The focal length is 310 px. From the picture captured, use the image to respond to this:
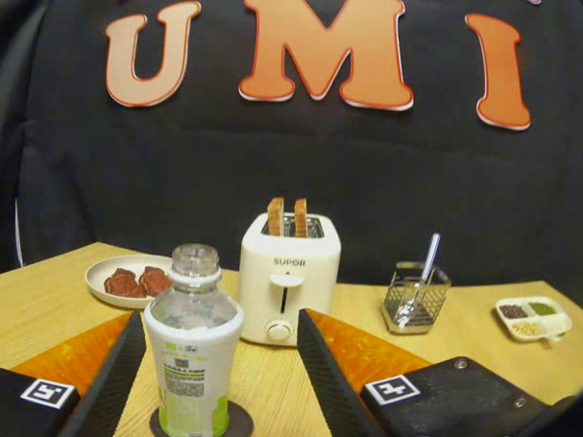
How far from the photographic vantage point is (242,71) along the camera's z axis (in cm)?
56.9

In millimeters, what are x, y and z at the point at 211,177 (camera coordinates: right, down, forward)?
(-163, -97, 631)

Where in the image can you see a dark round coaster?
(237, 429)

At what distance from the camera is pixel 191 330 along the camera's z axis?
12.8cm

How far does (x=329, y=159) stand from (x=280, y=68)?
0.744 ft

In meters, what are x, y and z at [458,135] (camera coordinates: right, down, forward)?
(0.331, -0.166, 0.528)

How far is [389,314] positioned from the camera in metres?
0.42

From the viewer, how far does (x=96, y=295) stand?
0.37m

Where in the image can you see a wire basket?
(415, 300)

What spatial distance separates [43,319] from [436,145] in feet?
2.31

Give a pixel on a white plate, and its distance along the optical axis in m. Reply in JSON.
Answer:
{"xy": [117, 302], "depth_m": 0.364}

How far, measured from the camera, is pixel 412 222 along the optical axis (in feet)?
1.91

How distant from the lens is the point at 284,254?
0.989 feet

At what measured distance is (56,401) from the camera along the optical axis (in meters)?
0.05

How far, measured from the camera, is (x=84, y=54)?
2.123 feet

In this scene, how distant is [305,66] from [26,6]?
1.13 meters

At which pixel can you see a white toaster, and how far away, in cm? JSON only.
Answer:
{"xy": [288, 279], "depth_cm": 29.7}

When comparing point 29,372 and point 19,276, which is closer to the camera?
point 29,372

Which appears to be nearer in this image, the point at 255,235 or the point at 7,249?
the point at 255,235

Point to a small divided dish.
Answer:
(532, 317)

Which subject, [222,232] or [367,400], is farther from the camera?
[222,232]

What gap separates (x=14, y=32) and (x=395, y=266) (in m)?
1.44
